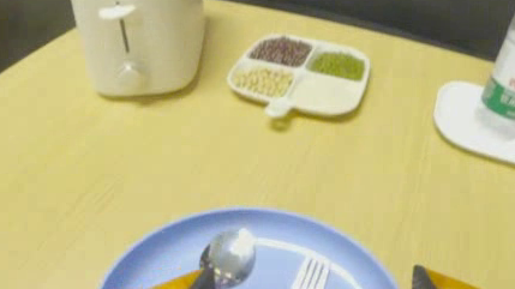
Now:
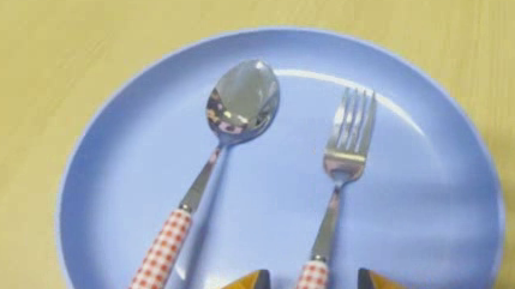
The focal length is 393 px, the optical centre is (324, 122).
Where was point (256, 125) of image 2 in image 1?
[237, 279]
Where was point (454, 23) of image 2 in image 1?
[397, 193]
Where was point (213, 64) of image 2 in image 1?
[200, 233]
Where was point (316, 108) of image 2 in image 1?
[282, 271]
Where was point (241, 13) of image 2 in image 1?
[226, 180]
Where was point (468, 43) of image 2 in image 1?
[407, 212]
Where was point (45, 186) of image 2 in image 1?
out of view
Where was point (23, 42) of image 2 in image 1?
[36, 172]
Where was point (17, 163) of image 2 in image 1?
[38, 282]
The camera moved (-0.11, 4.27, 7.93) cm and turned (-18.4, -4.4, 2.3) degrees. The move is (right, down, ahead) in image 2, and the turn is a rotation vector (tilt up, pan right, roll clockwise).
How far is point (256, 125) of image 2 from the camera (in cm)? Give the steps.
Same point in image 1: (237, 279)
Lens distortion: too large to triangulate
Depth by eye ~ 21.0 cm
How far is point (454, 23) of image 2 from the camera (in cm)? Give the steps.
Same point in image 1: (397, 193)
Lens distortion: too large to triangulate
Depth by eye ~ 27.6 cm
